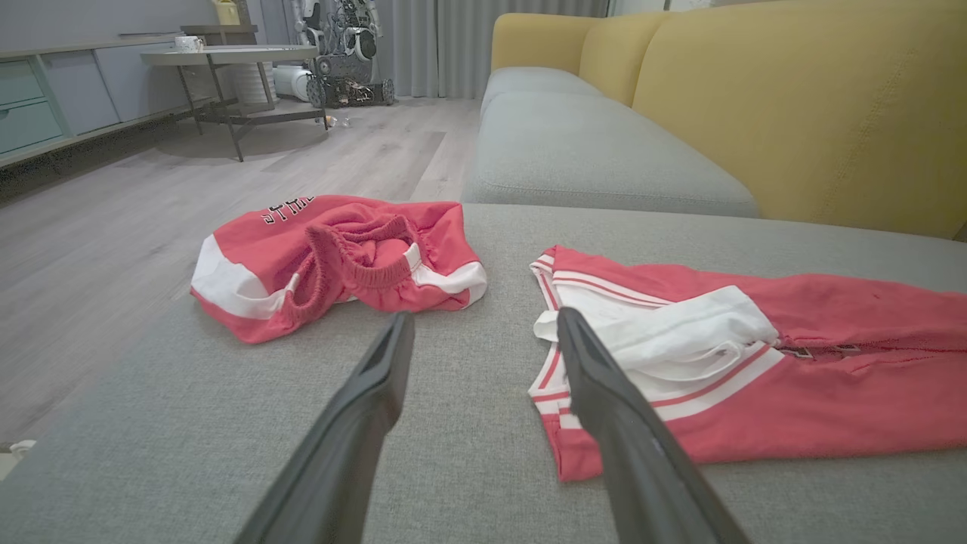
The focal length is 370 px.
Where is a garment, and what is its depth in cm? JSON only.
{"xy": [310, 254], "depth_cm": 29.4}
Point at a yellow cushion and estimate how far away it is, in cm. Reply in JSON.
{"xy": [810, 89], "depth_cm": 62.0}
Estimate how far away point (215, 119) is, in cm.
210.6
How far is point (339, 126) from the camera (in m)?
2.356
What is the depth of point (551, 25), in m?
2.415
